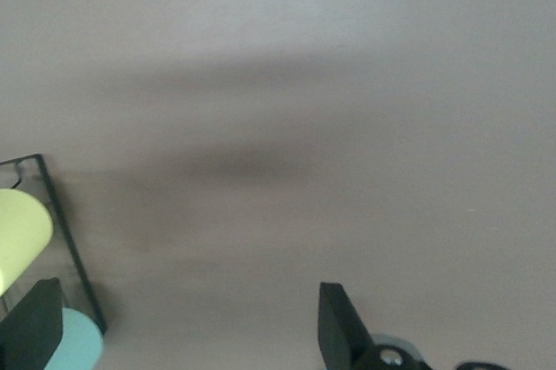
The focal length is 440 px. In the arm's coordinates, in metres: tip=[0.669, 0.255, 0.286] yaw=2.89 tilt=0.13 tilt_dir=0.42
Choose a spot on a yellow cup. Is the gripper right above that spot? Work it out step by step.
Yellow cup: at (6, 229)
Where the gripper would land: (238, 135)
Offset right in the picture ≈ -0.193 m
Offset up in the picture ≈ -0.060 m
Picture right, in the arm's axes = (cos(yaw), sin(yaw)) = (cos(2.89), sin(2.89)) = (-0.969, 0.249)
Picture up, in the arm's axes = (-sin(yaw), cos(yaw)) = (-0.249, -0.969)
Move = offset right * picture right + offset up * picture up = -0.193 * (-0.969, 0.249) + (-0.060) * (-0.249, -0.969) = (0.202, 0.010) m
Goal = tip + move = (0.669, 0.255) + (0.202, 0.010) = (0.871, 0.265) m
Length of the move = sqrt(0.202^2 + 0.010^2) = 0.202 m
Lined up (within 0.02 m)? 0.202 >= 0.02, so no
